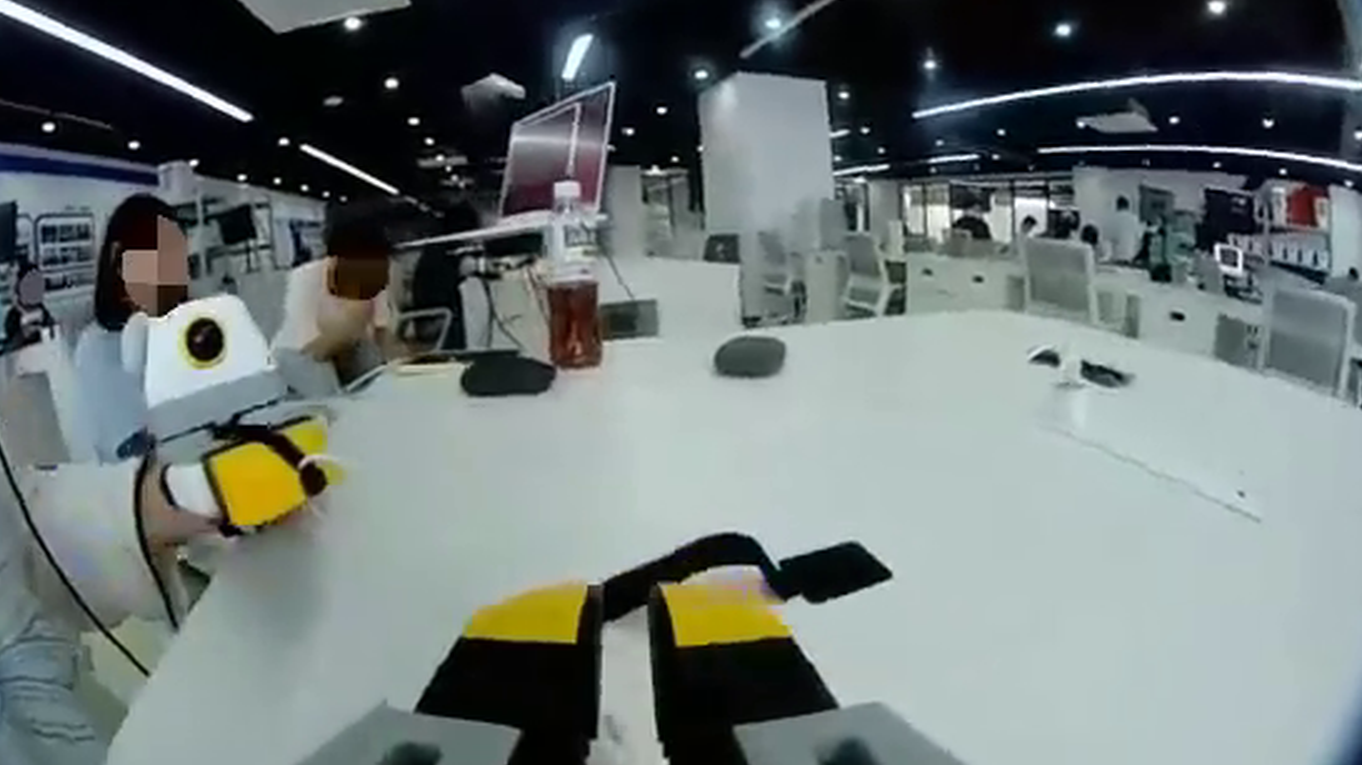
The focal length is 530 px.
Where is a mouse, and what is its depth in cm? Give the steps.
Pixel: (745, 353)
Opposite edges: (715, 356), (783, 356)
Span in pixels = 783 - 715 = 68 px
True span ≈ 7.6 cm
Depth = focal length * true span / span in pixels = 530 * 7.6 / 68 = 59.2 cm
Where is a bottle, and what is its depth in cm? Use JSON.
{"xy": [573, 288], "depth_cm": 58.9}
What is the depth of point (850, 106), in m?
4.88
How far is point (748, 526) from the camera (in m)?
0.26
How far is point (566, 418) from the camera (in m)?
0.44
